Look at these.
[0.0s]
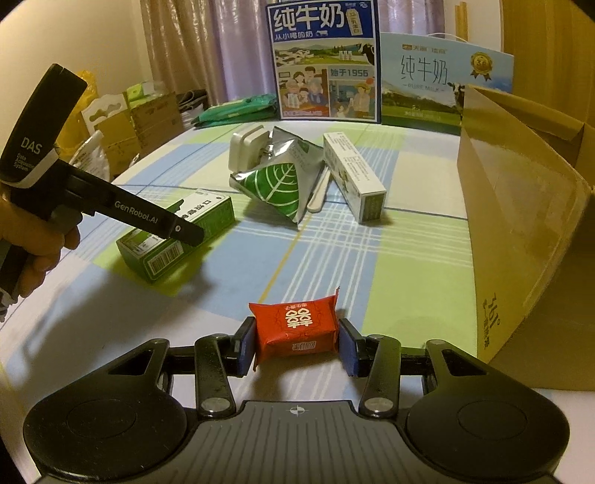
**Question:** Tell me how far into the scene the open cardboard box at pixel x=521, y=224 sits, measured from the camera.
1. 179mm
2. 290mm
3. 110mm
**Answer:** 3

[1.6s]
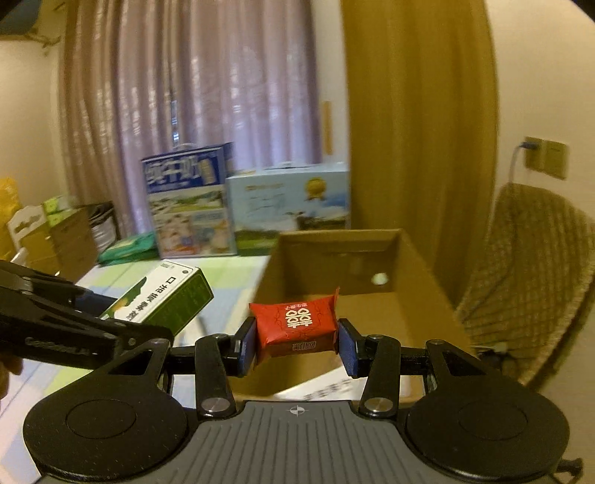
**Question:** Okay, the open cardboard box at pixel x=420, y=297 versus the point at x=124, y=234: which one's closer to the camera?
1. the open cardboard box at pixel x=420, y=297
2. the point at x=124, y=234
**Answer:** 1

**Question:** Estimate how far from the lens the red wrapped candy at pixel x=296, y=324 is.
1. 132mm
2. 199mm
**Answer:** 1

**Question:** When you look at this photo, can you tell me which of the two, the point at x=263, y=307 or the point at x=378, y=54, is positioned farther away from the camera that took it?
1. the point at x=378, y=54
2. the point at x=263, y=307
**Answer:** 1

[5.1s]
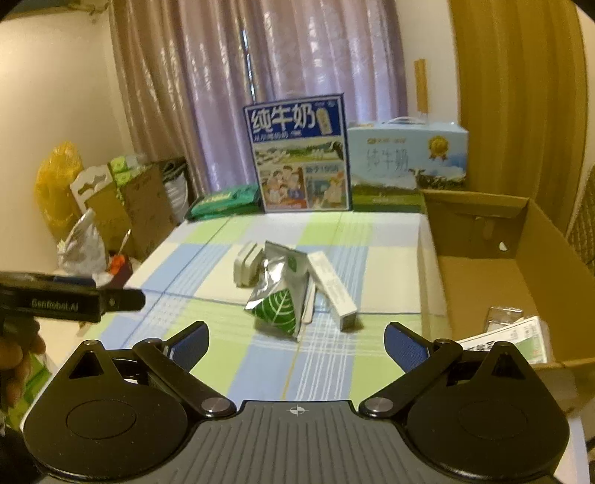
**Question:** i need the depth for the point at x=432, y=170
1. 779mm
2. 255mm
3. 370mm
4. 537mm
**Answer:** 4

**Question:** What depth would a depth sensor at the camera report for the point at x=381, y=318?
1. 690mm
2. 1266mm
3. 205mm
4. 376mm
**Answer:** 4

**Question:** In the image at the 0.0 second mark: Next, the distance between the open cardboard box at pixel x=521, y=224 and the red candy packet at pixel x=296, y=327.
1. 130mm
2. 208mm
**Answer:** 1

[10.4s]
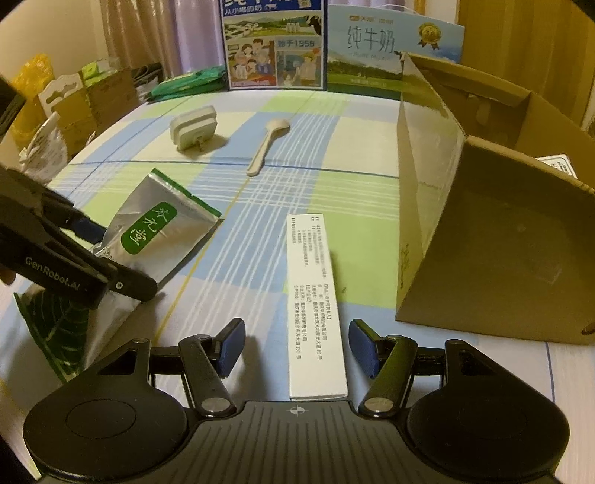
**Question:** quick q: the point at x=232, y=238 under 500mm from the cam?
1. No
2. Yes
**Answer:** 2

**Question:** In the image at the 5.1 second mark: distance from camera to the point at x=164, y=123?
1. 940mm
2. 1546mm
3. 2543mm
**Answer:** 2

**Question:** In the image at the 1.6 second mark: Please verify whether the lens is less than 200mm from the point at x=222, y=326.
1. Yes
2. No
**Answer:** 2

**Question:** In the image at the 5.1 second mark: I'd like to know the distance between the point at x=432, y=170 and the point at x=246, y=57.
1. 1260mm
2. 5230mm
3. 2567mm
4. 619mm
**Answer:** 1

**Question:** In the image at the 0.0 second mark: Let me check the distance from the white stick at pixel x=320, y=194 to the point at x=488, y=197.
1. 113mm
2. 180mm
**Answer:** 2

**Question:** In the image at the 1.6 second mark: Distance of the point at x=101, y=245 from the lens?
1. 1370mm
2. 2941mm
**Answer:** 1

